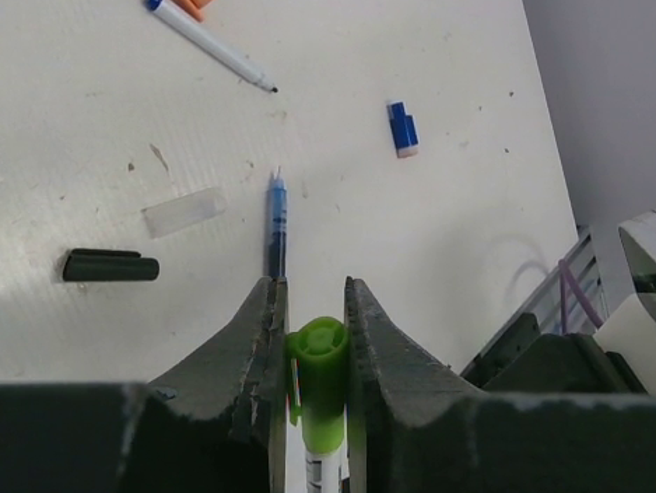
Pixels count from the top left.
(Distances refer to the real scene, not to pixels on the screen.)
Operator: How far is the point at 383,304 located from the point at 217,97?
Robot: Straight line: 18.0 centimeters.
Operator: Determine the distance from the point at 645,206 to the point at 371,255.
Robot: Somewhere around 42.8 centimeters.
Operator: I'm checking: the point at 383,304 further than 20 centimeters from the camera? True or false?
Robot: True
